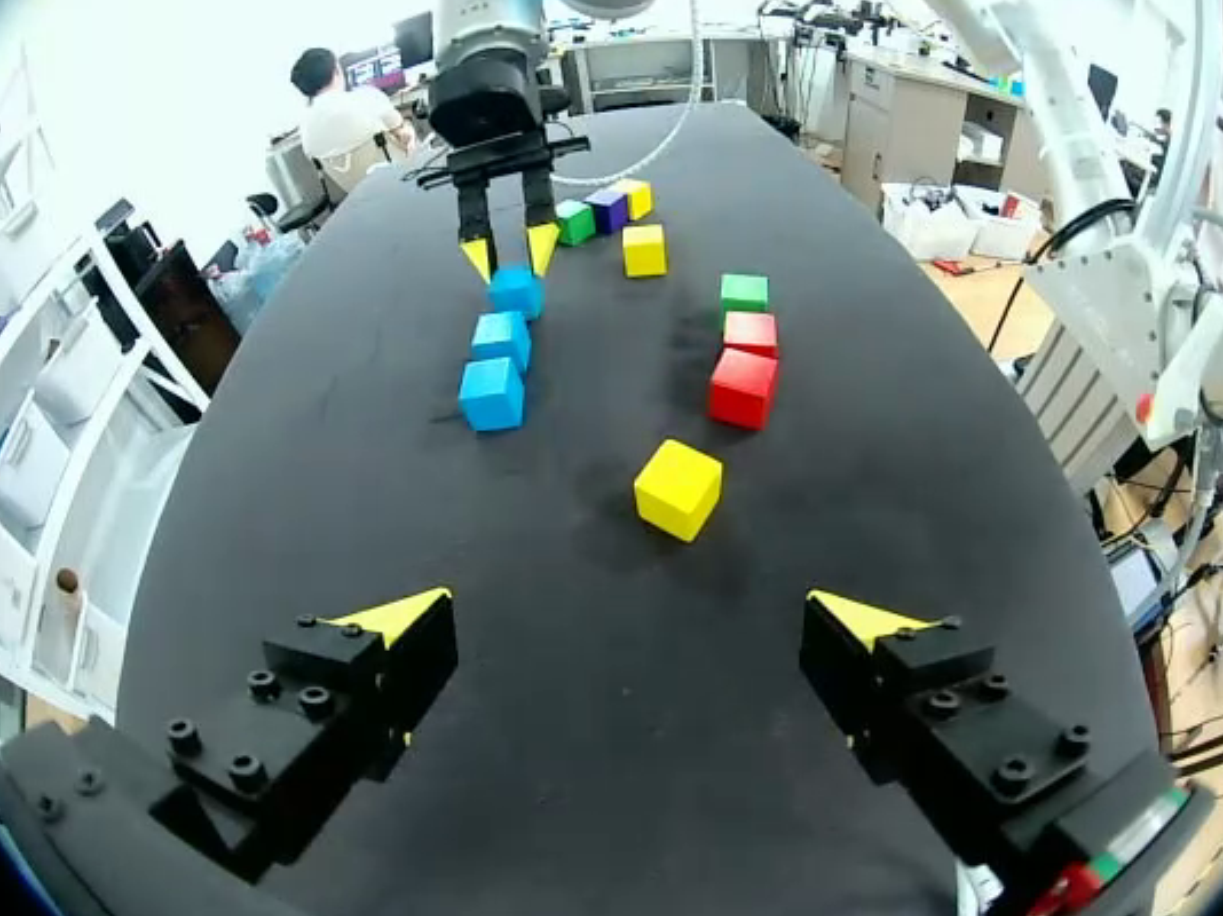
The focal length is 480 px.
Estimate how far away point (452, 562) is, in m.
0.230
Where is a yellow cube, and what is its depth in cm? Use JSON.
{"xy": [679, 486], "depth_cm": 21.2}
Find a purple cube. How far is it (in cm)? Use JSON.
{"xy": [608, 204], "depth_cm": 39.7}
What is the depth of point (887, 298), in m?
0.331
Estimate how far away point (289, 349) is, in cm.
37.7
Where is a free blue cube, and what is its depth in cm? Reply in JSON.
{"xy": [491, 395], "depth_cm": 26.4}
